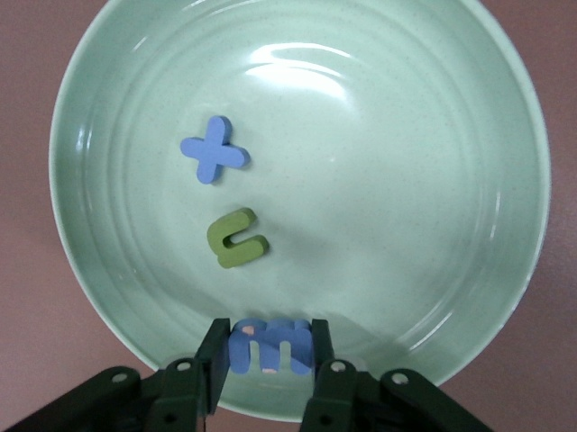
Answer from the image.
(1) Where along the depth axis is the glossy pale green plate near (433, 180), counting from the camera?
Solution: Approx. 14.6 cm.
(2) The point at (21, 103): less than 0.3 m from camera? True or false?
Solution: True.
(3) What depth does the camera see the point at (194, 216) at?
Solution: Approx. 17.0 cm.
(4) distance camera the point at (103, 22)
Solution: Approx. 13.0 cm.
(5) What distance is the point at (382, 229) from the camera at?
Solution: Approx. 15.5 cm.
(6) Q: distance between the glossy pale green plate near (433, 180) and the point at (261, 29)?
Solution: Approx. 9.4 cm.
